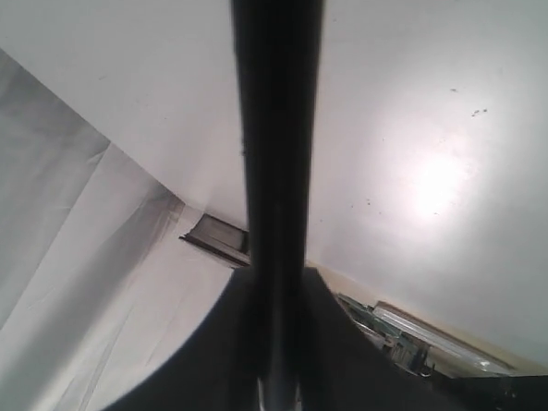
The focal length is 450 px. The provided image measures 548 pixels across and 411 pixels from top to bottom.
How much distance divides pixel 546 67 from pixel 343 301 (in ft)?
3.487

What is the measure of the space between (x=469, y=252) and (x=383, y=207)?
0.075 metres

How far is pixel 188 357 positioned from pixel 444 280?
445mm

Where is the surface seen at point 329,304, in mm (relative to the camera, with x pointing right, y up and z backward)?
(12, -21, -96)

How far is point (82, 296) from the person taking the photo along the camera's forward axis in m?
0.861

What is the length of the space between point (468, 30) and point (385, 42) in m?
0.032

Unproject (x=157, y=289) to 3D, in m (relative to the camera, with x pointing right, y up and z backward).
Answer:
(-0.276, -0.198, -1.093)

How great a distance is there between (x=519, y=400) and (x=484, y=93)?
1.043 m

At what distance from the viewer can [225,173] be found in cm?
49.7

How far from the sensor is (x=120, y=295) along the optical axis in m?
0.967

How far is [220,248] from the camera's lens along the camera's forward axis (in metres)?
0.873

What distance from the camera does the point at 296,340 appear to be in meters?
0.108

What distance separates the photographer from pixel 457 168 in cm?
24.0

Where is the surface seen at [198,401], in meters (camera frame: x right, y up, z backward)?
(-0.010, -0.027, -0.065)

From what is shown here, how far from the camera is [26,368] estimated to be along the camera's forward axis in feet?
2.596

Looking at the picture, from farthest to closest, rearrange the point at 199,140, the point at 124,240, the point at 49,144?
1. the point at 124,240
2. the point at 49,144
3. the point at 199,140

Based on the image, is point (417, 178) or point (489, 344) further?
point (489, 344)

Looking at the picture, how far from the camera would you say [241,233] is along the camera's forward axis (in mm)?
877

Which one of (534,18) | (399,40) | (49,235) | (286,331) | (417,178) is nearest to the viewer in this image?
(286,331)

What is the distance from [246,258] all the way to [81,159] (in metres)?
0.334

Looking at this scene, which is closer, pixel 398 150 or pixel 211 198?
pixel 398 150

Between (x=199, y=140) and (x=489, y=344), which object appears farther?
(x=489, y=344)

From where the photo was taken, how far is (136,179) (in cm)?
86.8
